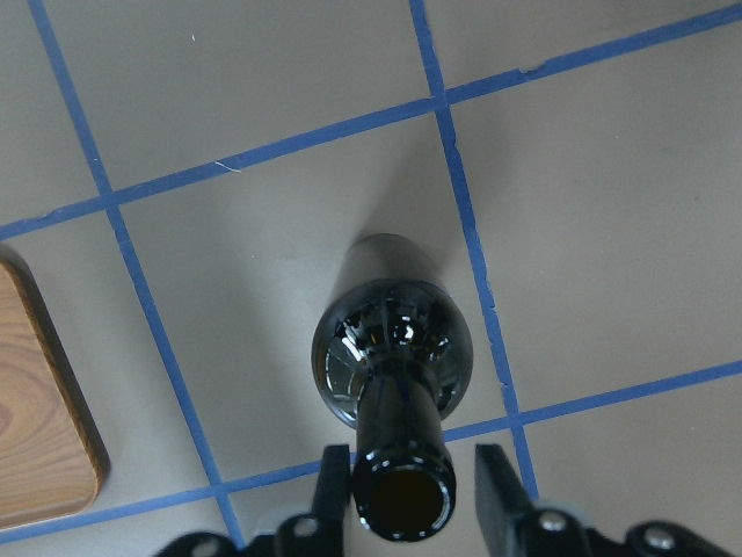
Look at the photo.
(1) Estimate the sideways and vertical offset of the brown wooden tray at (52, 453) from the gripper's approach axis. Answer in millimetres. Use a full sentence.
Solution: In the tool frame, pointing the fingers straight at the brown wooden tray at (52, 453) calls for a shift of 270 mm to the left and 112 mm down.
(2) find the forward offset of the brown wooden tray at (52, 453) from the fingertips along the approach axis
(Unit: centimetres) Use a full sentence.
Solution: The forward distance from the fingertips along the gripper's pointing direction to the brown wooden tray at (52, 453) is 25.9 cm.
